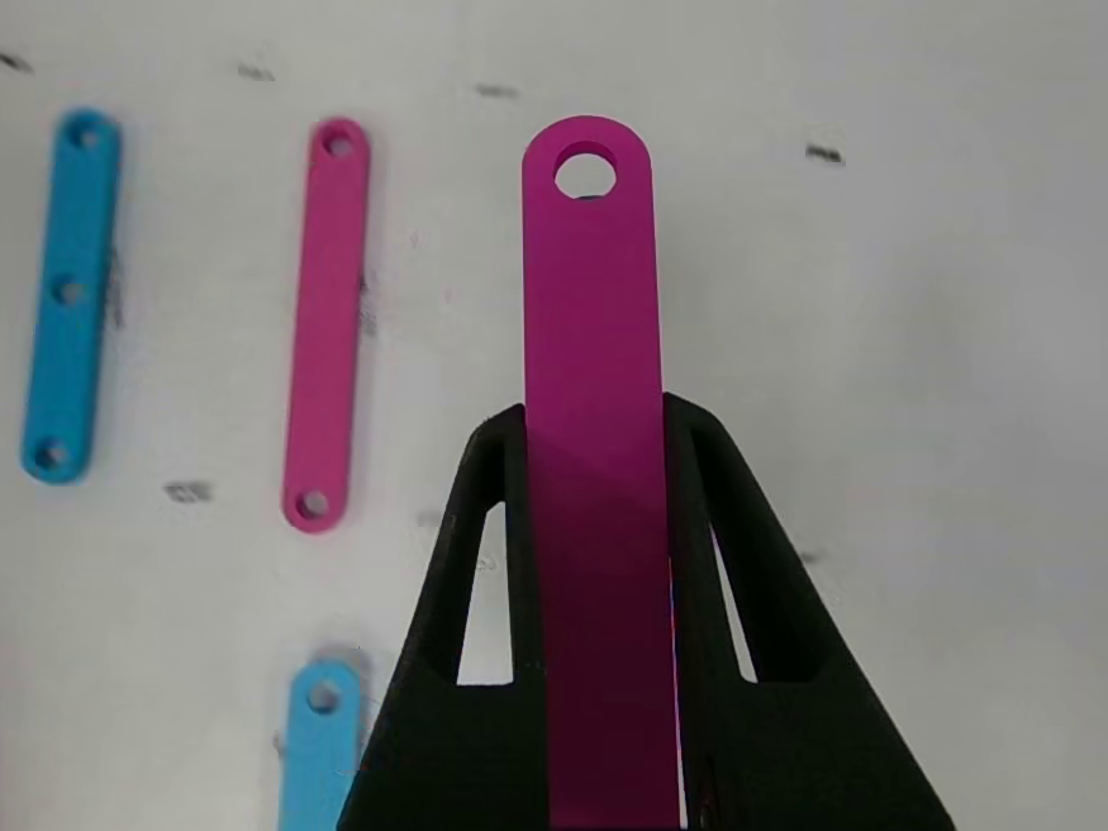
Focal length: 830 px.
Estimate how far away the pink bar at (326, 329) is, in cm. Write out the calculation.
True span ~ 12.8 cm
Endpoints: (312, 532), (341, 119)
Span in the image = sqrt((341 - 312)**2 + (532 - 119)**2) = 414 px
Distance from the camera = focal length * true span / span in the image = 830 * 12.8 / 414 = 25.7 cm
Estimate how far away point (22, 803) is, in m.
0.235
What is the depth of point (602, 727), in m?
0.123
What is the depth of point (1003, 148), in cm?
26.0
